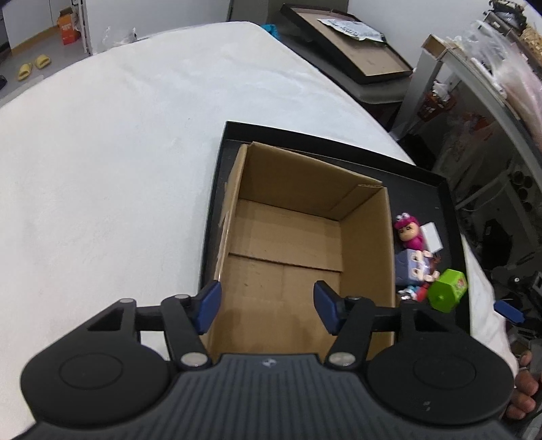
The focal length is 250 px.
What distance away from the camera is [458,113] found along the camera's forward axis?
0.54 m

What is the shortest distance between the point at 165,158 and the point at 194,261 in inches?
5.80

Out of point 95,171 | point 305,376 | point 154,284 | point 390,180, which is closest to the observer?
point 305,376

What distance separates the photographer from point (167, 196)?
0.28 meters

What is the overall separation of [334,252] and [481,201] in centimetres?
78.1

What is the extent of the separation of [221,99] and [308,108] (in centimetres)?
15.3

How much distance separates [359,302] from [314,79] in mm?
495

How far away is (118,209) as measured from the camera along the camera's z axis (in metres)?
0.26

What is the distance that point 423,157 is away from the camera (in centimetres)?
74.8

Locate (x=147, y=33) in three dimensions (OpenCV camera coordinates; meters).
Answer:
(-0.687, -1.096, 1.000)

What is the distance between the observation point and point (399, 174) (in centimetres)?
38.3

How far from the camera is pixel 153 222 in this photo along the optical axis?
266mm

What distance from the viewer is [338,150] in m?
0.35

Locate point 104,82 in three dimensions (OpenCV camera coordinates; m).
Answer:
(-0.309, -0.270, 0.343)

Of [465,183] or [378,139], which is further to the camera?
[465,183]

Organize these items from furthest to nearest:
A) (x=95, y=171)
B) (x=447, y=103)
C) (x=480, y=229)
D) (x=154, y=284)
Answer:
(x=480, y=229) > (x=447, y=103) > (x=95, y=171) > (x=154, y=284)

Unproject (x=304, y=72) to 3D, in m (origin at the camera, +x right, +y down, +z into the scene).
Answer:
(0.077, -0.323, 0.458)

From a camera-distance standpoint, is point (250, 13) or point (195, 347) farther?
point (250, 13)

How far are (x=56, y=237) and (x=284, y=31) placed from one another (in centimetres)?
79.7

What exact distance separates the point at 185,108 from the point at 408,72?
75.4 centimetres

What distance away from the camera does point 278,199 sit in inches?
11.03

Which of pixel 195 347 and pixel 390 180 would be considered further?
pixel 390 180

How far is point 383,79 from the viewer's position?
577mm
